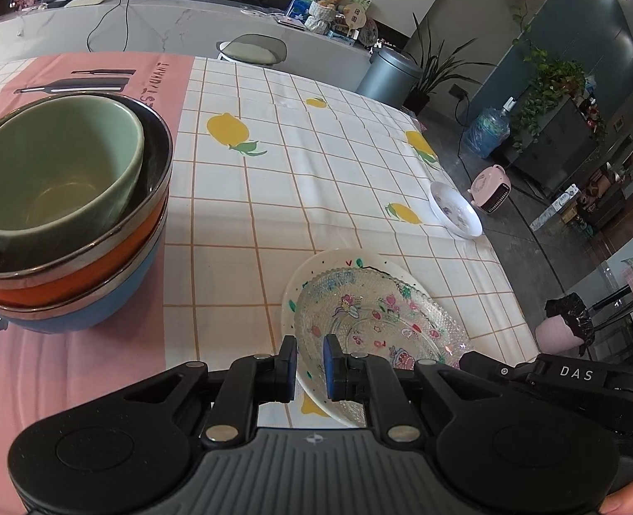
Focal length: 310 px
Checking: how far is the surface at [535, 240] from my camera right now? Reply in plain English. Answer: 65.7 in from the camera.
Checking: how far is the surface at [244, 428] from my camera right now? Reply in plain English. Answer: 2.4 in from the camera.
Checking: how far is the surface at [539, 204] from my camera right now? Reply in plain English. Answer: 91.4 in from the camera.
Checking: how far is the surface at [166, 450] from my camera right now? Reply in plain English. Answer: 1.9 in from the camera.
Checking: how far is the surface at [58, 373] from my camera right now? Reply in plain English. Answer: 4.7 in from the camera.
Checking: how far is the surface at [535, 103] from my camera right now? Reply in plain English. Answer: 69.7 in from the camera.
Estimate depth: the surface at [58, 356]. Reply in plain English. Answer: Looks like 4.9 in.
